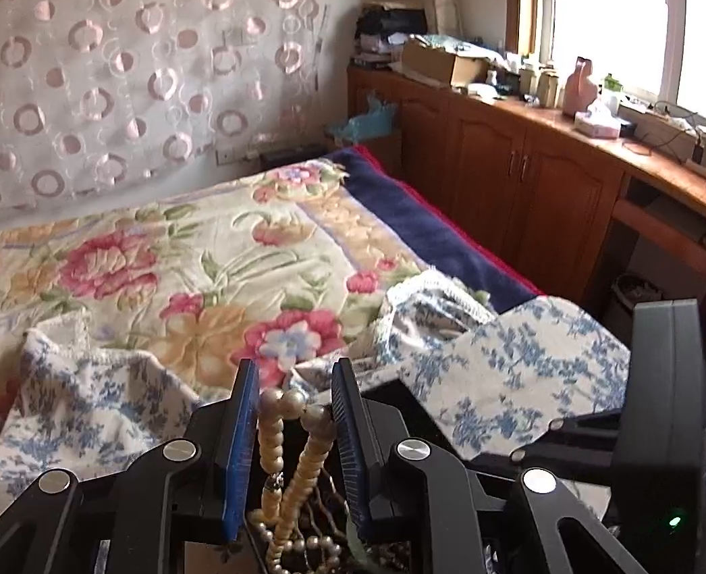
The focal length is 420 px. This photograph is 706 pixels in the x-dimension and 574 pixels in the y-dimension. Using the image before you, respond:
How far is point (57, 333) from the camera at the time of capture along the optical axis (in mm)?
697

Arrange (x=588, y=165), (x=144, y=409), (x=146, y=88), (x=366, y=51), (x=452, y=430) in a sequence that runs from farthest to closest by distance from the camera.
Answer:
1. (x=366, y=51)
2. (x=146, y=88)
3. (x=588, y=165)
4. (x=144, y=409)
5. (x=452, y=430)

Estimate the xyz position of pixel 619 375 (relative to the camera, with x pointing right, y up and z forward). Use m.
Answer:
(0.273, -0.091, 0.351)

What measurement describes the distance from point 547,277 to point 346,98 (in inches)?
55.61

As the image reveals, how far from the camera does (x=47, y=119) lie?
4.397 feet

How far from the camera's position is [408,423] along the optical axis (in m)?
0.262

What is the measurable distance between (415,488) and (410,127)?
6.249 feet

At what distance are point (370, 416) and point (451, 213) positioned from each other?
1.767 meters

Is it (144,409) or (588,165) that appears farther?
(588,165)

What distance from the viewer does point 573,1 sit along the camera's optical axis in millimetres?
1341

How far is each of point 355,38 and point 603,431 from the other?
87.97 inches

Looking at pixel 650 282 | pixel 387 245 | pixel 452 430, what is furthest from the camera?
pixel 650 282

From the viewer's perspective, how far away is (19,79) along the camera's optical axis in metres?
1.163

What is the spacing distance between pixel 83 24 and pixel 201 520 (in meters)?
1.945

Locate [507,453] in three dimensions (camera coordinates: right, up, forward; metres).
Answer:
(0.124, -0.129, 0.291)

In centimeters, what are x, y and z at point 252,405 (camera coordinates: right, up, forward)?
(-2.6, -3.2, 10.5)

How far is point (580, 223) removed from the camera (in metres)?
1.246

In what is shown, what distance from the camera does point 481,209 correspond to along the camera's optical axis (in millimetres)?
1615

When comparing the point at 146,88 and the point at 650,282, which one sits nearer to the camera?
the point at 650,282

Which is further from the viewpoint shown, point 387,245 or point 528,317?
point 387,245

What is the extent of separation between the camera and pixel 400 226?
3.678 ft

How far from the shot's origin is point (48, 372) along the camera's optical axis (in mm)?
542

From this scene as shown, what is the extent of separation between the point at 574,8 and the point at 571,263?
1167mm
